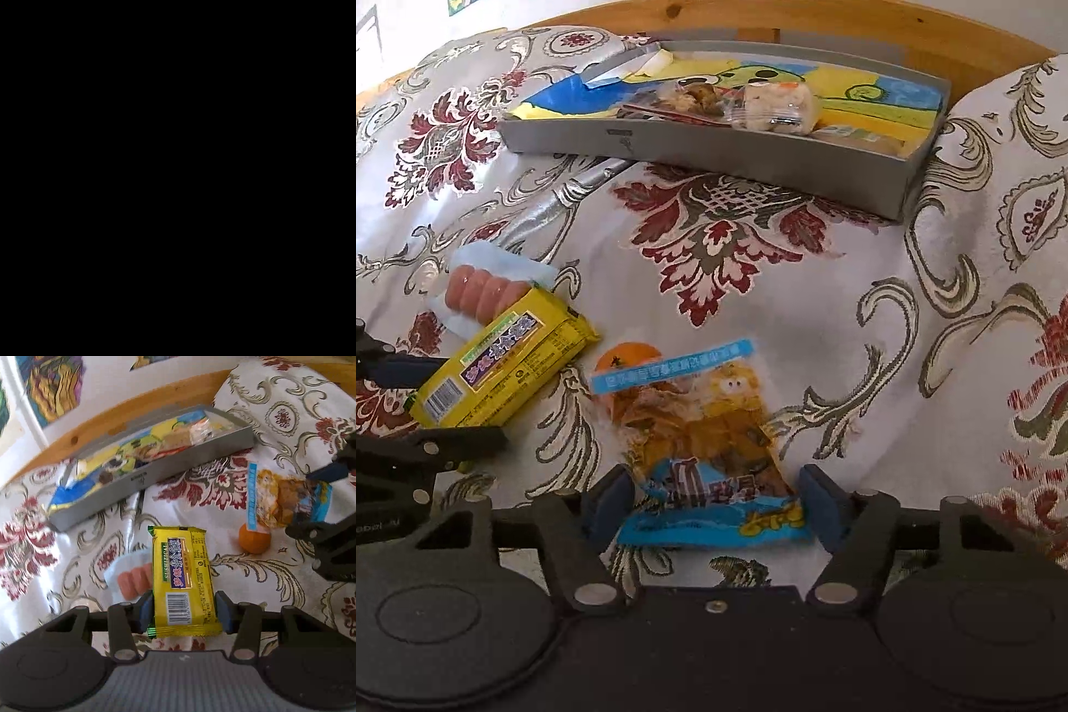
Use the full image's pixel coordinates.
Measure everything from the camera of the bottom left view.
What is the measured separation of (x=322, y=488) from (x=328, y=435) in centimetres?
11.5

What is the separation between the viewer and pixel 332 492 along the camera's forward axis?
18.7 centimetres

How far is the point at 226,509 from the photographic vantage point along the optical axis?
24.5cm

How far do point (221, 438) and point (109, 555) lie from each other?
22.0 cm

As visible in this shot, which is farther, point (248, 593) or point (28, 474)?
point (28, 474)

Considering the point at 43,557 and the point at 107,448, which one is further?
the point at 107,448

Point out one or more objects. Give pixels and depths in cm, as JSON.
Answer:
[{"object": "tablecloth", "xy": [32, 575], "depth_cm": 25.0}, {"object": "yellow snack bar", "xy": [184, 575], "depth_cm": 15.7}, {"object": "grey tray", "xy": [155, 474], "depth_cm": 28.0}]

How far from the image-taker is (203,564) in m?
0.17

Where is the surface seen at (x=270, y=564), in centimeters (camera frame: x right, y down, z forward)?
(9.3, 3.1, 18.7)

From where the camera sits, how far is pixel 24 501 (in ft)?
1.04

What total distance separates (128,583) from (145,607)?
3.98 inches

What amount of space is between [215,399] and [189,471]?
26.9 centimetres

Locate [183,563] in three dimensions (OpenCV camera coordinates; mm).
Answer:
(4, 24, 164)

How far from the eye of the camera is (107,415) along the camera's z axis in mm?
418

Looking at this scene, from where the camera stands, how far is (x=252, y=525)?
172mm

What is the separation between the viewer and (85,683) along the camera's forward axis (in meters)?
0.04

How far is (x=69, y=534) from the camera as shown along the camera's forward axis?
1.031 feet

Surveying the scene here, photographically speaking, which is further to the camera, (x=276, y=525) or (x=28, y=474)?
(x=28, y=474)
